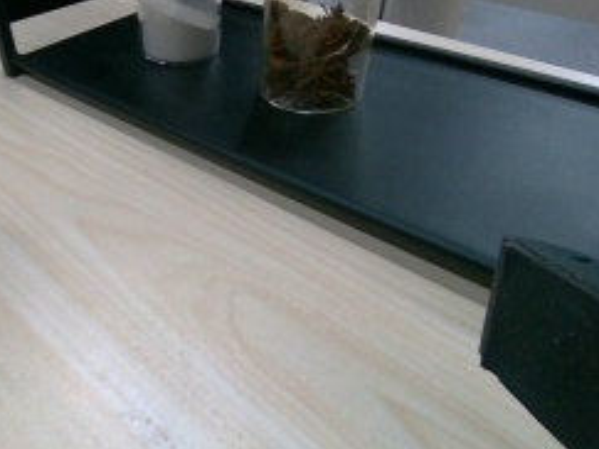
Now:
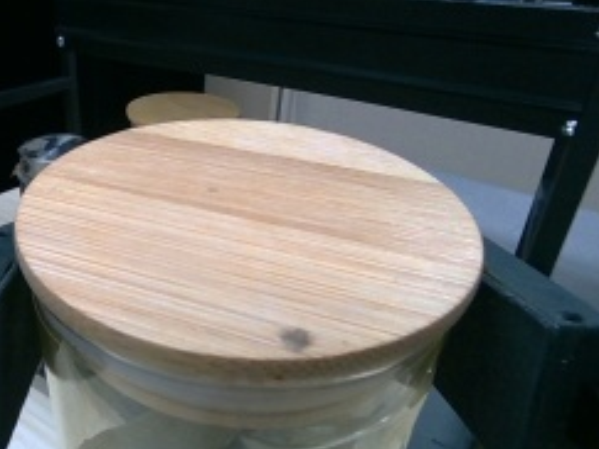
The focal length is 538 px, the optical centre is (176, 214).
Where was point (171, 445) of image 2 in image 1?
moved
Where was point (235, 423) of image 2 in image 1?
moved
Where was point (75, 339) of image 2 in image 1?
on the gripper
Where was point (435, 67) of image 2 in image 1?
out of view
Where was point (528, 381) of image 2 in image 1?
on the gripper
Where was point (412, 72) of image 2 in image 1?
out of view
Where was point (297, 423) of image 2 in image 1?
on the gripper
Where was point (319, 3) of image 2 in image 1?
out of view
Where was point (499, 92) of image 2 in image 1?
out of view
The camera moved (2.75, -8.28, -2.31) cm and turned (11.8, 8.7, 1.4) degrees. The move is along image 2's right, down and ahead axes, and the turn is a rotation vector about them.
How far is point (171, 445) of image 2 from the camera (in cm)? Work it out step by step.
Same point in image 1: it moved, so can't triangulate
Depth by eye ≈ 6.1 cm
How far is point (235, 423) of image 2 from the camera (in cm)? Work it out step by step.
Same point in image 1: it moved, so can't triangulate
Depth by eye ≈ 5.6 cm
